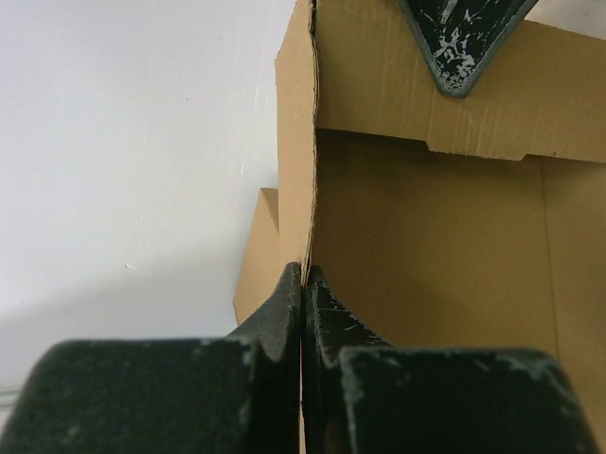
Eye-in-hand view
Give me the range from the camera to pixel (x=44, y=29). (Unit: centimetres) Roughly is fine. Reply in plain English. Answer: Looking through the camera, pixel (x=44, y=29) is about 43 cm away.
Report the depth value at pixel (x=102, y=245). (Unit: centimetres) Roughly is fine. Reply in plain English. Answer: From the lens, pixel (x=102, y=245) is about 59 cm away.
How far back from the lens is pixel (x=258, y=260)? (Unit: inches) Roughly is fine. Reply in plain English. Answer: In camera coordinates, pixel (x=258, y=260) has a depth of 23 in.
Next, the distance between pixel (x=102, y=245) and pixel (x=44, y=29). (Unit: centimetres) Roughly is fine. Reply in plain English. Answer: The straight-line distance between pixel (x=102, y=245) and pixel (x=44, y=29) is 31 cm.
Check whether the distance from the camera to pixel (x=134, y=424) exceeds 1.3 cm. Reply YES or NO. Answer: YES
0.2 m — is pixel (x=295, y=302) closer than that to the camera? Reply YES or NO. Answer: YES
